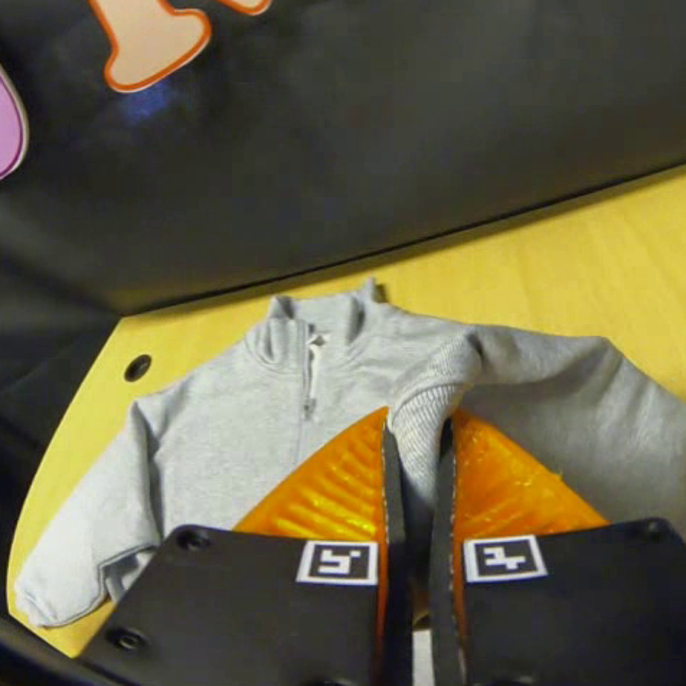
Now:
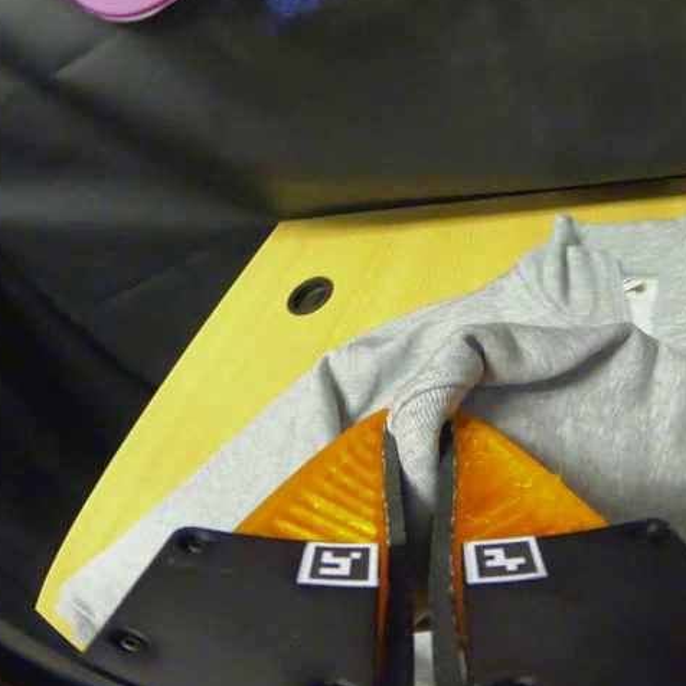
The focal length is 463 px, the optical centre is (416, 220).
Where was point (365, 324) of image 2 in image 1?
[163, 383]
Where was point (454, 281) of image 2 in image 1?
[216, 349]
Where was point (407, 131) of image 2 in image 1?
[167, 249]
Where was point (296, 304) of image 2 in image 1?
[130, 375]
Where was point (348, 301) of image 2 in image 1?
[158, 369]
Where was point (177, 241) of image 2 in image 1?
[49, 338]
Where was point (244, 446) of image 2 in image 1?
[98, 468]
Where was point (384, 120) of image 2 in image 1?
[151, 243]
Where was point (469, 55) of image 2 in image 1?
[185, 196]
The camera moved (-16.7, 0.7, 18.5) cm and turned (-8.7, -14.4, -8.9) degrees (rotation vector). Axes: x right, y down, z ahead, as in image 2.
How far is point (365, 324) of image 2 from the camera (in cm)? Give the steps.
Same point in image 1: (163, 383)
Lens distortion: too large to triangulate
Depth by eye ≈ 41.1 cm
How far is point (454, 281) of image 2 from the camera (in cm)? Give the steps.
Same point in image 1: (216, 349)
Lens distortion: too large to triangulate
Depth by eye ≈ 41.8 cm
